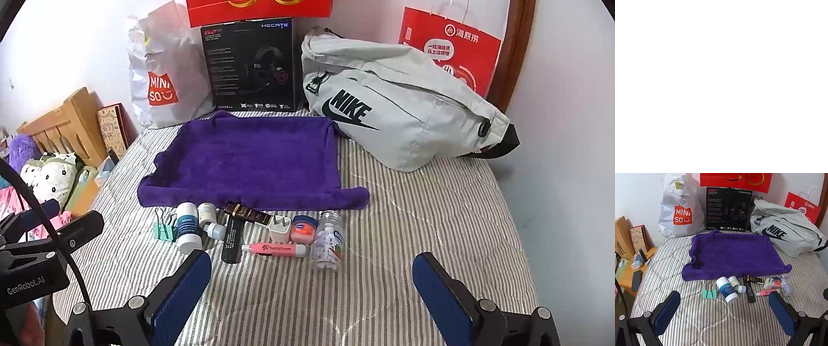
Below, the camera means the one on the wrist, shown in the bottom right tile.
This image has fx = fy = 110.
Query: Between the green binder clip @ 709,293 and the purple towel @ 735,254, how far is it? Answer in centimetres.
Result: 19 centimetres
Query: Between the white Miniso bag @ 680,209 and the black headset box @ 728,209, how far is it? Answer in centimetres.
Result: 22 centimetres
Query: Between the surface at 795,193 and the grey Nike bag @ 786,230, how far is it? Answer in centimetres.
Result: 32 centimetres
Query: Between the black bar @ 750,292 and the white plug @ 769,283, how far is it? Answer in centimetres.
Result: 7 centimetres
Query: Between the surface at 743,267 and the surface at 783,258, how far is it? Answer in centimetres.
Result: 22 centimetres
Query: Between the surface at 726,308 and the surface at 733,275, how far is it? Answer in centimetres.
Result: 11 centimetres
